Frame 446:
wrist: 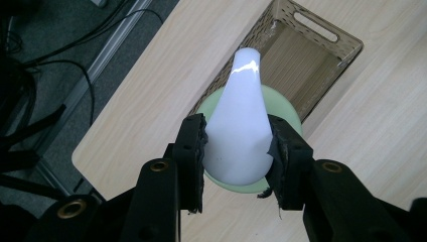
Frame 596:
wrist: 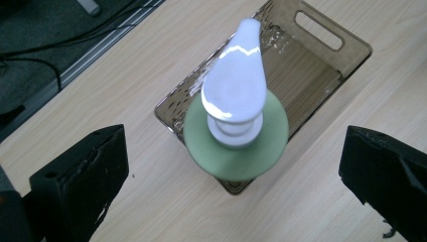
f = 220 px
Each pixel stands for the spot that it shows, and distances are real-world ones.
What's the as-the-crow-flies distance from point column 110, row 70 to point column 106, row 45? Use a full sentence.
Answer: The actual distance between point column 110, row 70 and point column 106, row 45 is close to 85.5 centimeters.
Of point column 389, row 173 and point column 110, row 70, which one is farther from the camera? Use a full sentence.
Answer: Comparing point column 110, row 70 with point column 389, row 173, the object at greater depth is point column 110, row 70.
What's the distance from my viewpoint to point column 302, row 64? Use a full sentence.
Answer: The picture puts point column 302, row 64 at a depth of 36.1 centimeters.
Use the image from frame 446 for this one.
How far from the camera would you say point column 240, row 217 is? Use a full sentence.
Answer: The picture puts point column 240, row 217 at a depth of 41.9 centimeters.
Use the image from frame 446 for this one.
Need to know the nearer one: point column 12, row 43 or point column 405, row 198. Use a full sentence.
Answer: In the depth comparison of point column 12, row 43 and point column 405, row 198, the closer one is point column 405, row 198.
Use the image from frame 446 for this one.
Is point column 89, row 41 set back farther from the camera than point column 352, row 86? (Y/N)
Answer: Y
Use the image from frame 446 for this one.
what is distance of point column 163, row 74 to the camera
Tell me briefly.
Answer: The camera depth at point column 163, row 74 is 46.1 centimeters.
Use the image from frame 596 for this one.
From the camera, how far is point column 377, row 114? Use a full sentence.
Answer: From the lens, point column 377, row 114 is about 33.2 centimeters away.
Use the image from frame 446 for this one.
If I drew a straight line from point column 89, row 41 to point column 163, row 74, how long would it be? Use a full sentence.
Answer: As the crow flies, point column 89, row 41 to point column 163, row 74 is 101.0 centimeters.
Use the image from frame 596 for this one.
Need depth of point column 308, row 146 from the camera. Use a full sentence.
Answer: As far as I can tell, point column 308, row 146 is 33.1 centimeters from the camera.
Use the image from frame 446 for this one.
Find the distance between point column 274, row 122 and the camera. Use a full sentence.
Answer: Seen from the camera, point column 274, row 122 lies at a depth of 10.6 centimeters.
